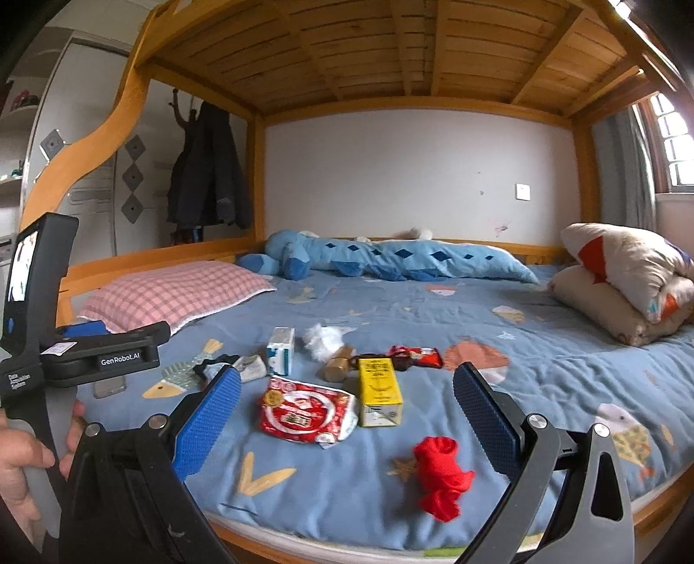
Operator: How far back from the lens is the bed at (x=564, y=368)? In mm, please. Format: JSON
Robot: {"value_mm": 363}
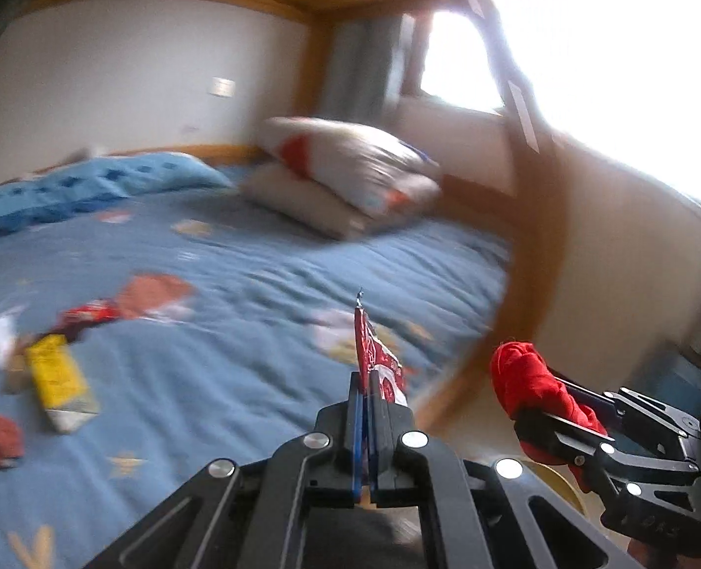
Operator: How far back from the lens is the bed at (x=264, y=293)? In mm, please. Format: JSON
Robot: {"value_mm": 478}
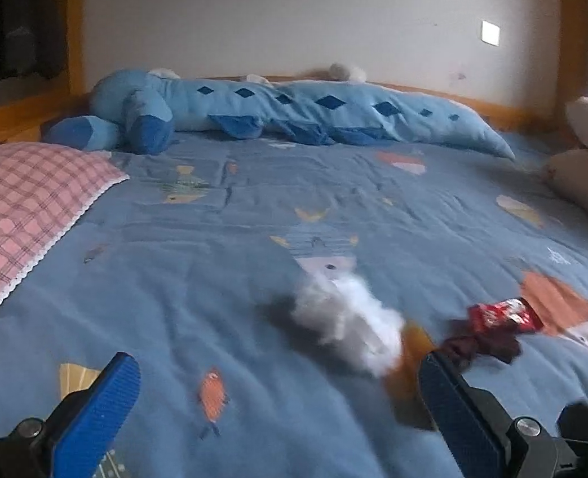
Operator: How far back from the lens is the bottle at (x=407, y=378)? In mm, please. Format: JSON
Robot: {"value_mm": 257}
